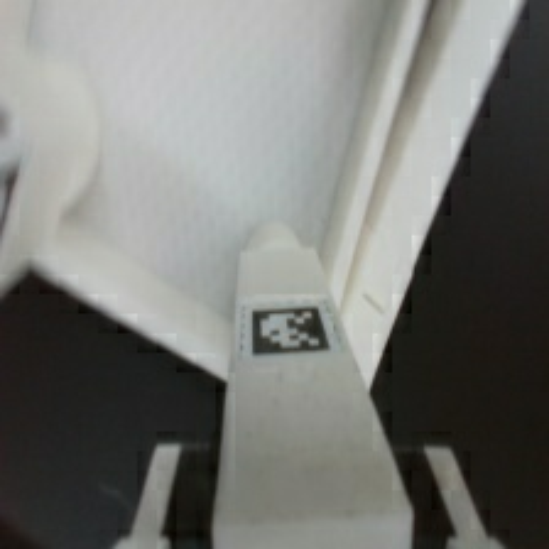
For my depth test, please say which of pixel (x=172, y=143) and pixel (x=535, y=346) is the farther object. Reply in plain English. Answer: Pixel (x=535, y=346) is more distant.
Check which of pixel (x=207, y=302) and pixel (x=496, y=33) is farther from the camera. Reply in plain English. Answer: pixel (x=207, y=302)
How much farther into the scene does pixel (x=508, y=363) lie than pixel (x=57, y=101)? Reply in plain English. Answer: Just about 5.5 centimeters.
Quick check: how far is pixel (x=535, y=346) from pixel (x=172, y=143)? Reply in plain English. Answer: Looks like 20.0 centimeters.
